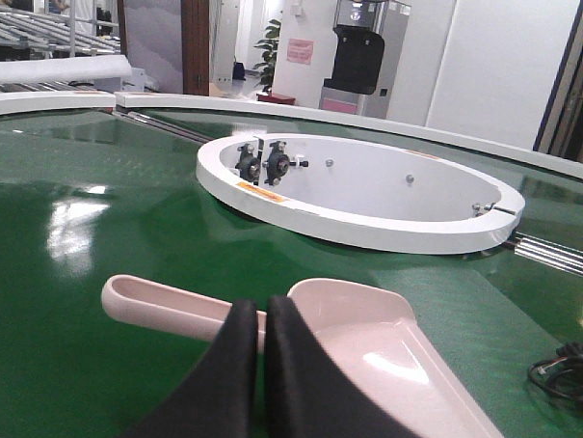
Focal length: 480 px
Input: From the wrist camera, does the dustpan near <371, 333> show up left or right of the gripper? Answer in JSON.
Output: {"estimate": "right"}
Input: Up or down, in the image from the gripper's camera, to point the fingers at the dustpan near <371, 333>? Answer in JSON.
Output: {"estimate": "down"}
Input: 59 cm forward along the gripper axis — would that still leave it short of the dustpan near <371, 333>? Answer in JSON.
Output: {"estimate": false}
